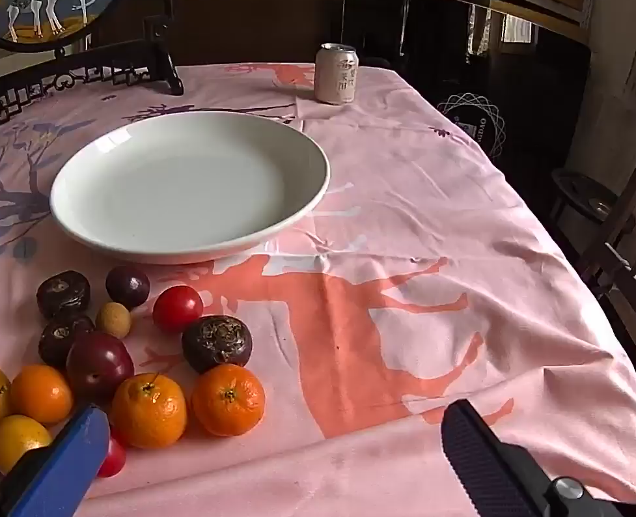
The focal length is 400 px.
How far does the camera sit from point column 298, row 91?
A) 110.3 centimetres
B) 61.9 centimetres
B)
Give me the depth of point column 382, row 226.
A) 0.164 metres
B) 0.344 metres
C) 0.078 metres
B)
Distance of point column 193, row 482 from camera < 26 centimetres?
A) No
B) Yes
B)
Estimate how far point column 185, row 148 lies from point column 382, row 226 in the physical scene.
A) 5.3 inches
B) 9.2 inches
B)
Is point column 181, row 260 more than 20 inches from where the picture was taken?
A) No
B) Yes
A)
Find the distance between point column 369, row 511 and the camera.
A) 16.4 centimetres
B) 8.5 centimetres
A)
